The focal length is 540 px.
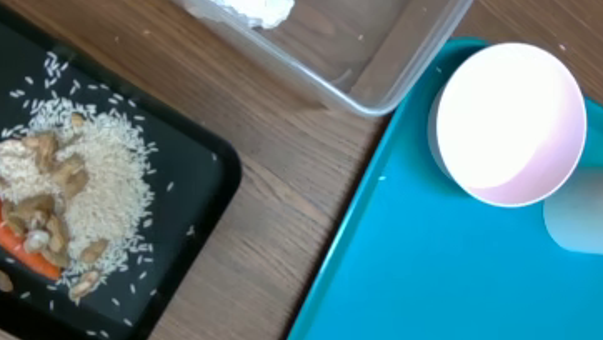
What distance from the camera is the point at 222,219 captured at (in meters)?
0.413

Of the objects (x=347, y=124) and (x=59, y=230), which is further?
(x=347, y=124)

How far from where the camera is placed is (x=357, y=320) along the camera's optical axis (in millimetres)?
434

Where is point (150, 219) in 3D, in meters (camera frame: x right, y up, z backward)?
(-0.113, -0.037, -0.399)

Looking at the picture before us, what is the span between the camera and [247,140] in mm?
416

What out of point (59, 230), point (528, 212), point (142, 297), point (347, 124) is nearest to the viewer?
point (59, 230)

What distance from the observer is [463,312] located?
45.2 centimetres

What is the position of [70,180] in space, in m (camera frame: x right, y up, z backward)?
(-0.163, -0.008, -0.377)

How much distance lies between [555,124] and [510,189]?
0.198ft

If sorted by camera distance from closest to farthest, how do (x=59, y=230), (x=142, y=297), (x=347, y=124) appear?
1. (x=59, y=230)
2. (x=142, y=297)
3. (x=347, y=124)

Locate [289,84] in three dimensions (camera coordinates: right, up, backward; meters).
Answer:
(-0.010, 0.065, -0.421)

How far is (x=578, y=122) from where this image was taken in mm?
412

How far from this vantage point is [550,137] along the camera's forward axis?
43.0cm

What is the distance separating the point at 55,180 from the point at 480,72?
12.71 inches

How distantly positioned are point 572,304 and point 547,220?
7.9 centimetres

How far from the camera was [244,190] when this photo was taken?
0.416 meters

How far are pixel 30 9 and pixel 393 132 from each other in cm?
28.3

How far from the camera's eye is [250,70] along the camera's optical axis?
1.364ft

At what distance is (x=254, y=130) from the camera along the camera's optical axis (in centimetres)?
41.7

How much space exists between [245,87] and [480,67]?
178 mm

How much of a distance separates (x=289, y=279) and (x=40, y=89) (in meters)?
0.231

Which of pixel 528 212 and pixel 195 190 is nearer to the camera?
pixel 195 190
